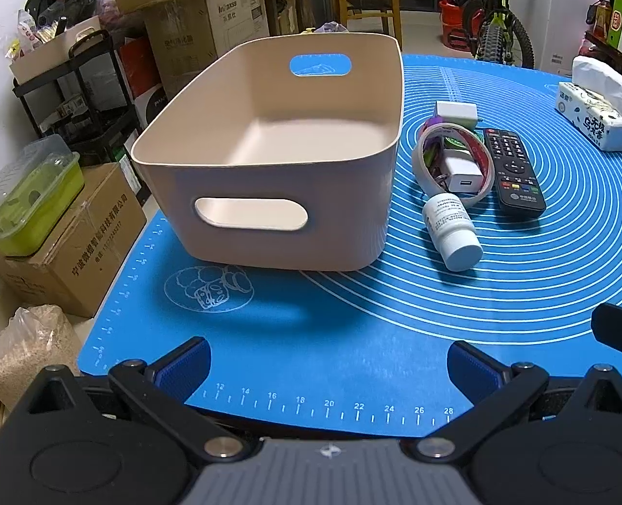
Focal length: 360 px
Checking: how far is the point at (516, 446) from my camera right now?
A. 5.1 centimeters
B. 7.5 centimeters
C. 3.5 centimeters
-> A. 5.1 centimeters
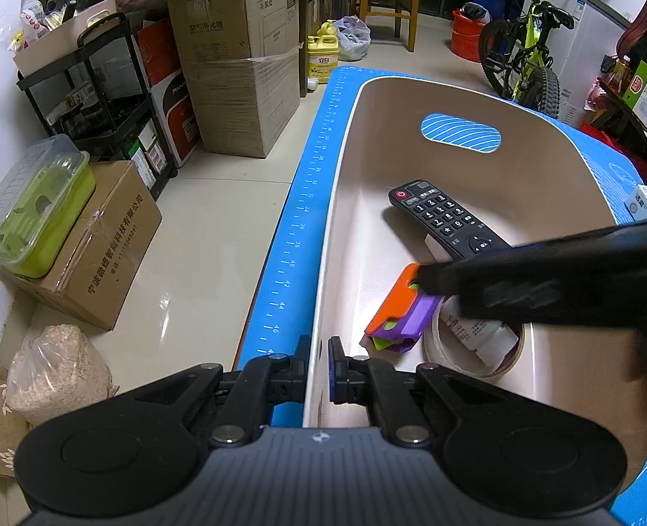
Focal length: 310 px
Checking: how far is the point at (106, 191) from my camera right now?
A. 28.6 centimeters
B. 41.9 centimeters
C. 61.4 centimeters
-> C. 61.4 centimeters
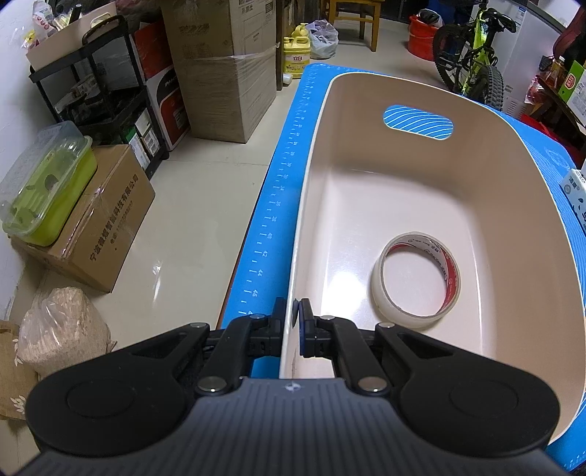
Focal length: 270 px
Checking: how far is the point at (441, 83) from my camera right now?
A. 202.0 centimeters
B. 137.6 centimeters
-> B. 137.6 centimeters
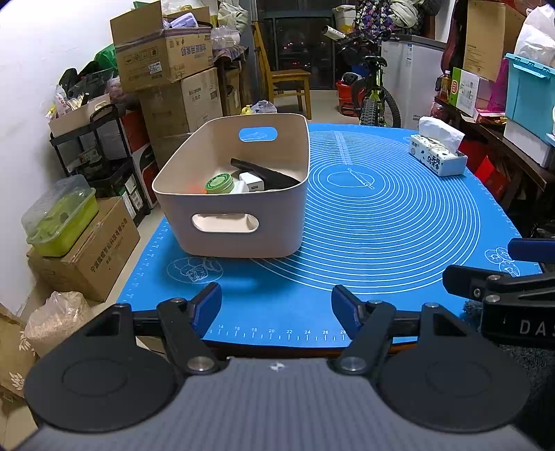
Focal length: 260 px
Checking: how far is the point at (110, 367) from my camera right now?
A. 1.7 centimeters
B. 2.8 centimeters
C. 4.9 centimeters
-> C. 4.9 centimeters
